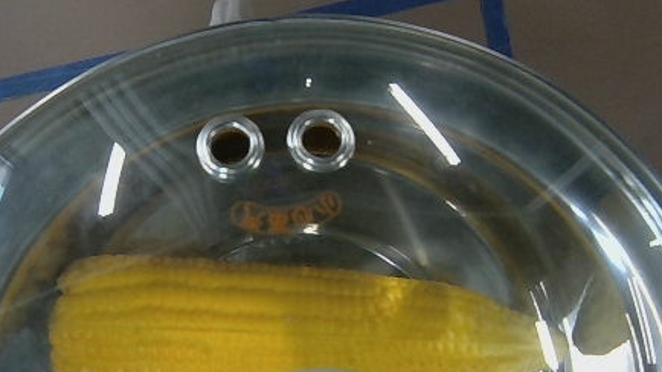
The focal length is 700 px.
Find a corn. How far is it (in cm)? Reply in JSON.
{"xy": [145, 325], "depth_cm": 23.2}
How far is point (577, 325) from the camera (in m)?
0.238
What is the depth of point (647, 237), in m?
0.194
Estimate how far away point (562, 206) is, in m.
0.209
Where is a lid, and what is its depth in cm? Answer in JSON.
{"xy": [257, 137], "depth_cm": 21.0}
